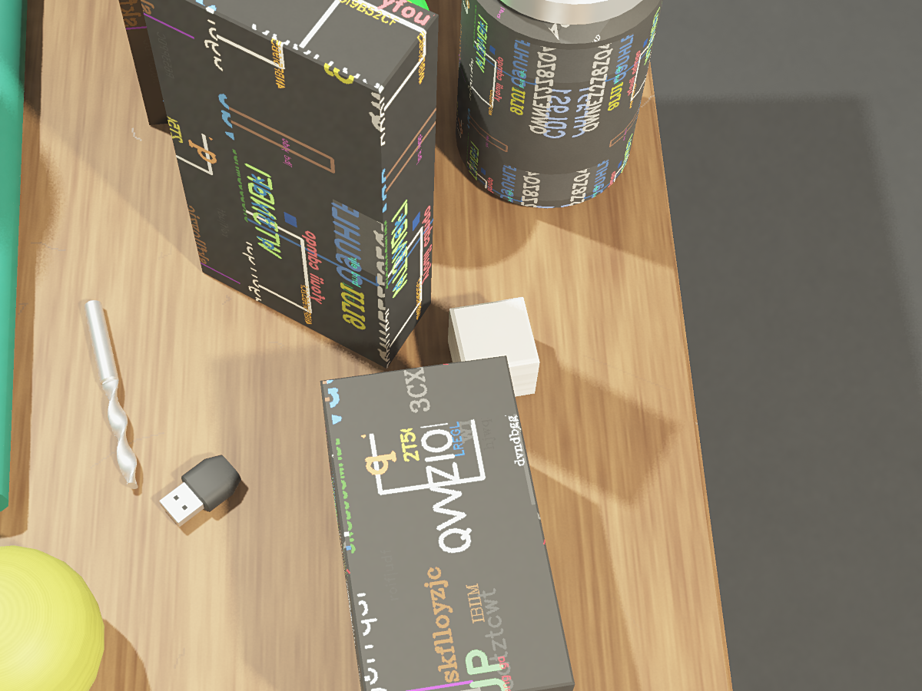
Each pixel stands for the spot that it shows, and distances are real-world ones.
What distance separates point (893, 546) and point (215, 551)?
2.734ft

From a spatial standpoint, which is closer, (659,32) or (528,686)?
(528,686)

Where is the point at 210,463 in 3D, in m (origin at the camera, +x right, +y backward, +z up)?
(-0.096, -0.587, -0.045)

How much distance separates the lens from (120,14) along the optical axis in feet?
2.31

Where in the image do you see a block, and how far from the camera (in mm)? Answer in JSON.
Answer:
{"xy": [496, 338], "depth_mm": 595}

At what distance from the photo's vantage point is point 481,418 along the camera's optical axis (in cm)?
52.6

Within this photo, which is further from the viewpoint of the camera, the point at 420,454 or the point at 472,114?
the point at 472,114

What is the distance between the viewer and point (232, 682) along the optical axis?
55.7 centimetres

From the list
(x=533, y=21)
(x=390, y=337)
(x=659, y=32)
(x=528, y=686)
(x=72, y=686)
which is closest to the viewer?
(x=528, y=686)

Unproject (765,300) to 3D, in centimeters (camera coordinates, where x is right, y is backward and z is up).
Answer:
(27.5, -138.4, 4.1)

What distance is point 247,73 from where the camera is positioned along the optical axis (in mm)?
492

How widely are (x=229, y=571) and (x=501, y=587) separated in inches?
5.06

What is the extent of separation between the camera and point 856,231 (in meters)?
1.42

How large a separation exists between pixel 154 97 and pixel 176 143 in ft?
0.35

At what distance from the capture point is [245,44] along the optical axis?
479 mm

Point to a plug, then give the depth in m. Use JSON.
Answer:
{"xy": [201, 489], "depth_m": 0.582}

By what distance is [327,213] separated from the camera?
540mm

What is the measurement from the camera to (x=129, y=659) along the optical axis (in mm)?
560

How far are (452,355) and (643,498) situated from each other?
0.314 ft
